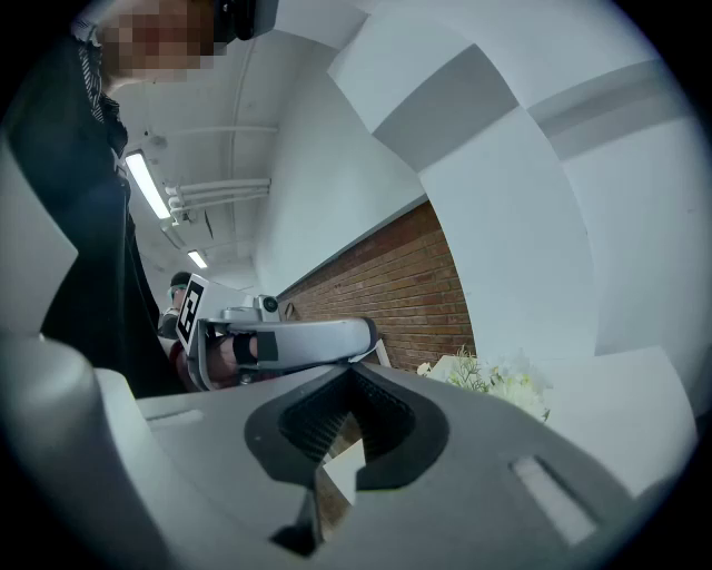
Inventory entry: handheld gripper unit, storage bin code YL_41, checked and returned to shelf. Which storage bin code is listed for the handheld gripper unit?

YL_41

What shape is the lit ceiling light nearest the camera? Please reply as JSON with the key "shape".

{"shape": "long, thin rectangle"}

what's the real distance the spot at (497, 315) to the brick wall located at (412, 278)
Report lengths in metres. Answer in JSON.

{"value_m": 0.472}

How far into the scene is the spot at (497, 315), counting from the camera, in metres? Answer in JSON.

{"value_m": 0.410}

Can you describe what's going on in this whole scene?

A wide, fisheye view looks out over a grey gripper with a dark opening in the middle, inside a room with white and brick walls. A person in dark clothing stands close by on the left, and another gripper-like device with a black-and-white marker is held nearby. Pale flowers with some greenery sit at the right, next to large white surfaces.

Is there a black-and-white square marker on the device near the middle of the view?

Yes, there is.

